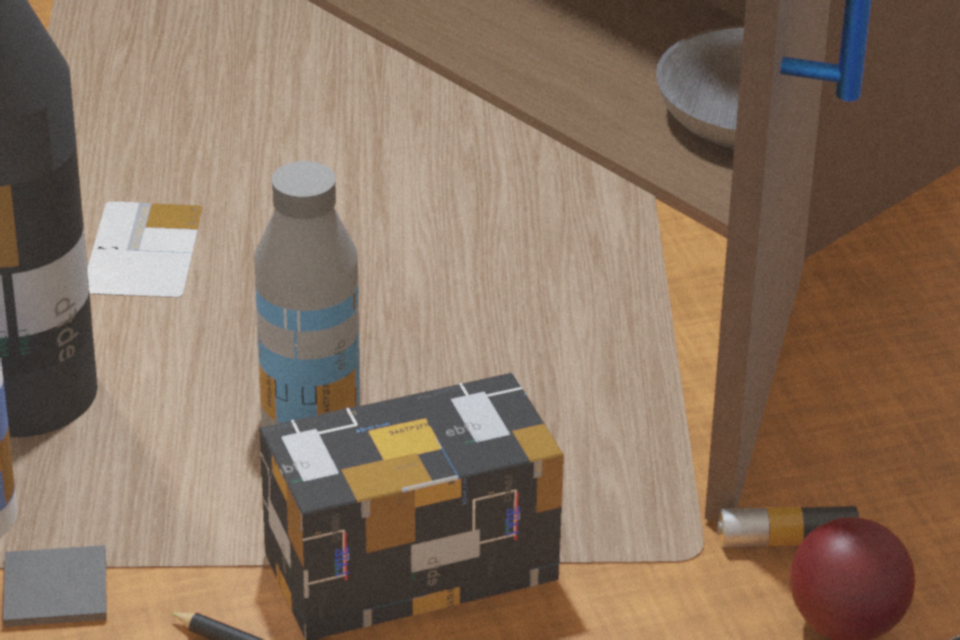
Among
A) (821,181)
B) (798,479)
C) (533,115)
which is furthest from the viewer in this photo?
(533,115)

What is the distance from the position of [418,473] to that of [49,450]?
8.94 inches

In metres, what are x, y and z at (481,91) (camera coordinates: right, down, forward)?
(0.001, -0.135, 1.634)

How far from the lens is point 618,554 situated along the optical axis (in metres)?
1.31

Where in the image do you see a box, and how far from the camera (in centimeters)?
(411,504), 123.7 centimeters

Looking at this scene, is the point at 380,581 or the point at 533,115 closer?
the point at 380,581

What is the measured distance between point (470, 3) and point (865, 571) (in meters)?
0.59

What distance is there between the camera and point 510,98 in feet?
5.33

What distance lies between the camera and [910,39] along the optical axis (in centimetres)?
148.8

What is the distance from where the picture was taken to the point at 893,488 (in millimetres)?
1358

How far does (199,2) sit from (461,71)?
18.7 cm

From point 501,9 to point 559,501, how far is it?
1.692ft

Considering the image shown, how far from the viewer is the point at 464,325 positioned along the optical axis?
4.784 feet

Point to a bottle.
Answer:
(306, 300)

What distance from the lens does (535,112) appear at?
1612 millimetres

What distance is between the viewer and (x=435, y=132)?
63.28 inches

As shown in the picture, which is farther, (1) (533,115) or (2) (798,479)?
(1) (533,115)

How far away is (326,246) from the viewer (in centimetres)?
131.0

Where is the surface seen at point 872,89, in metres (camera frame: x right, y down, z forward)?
(0.210, -0.123, 1.483)
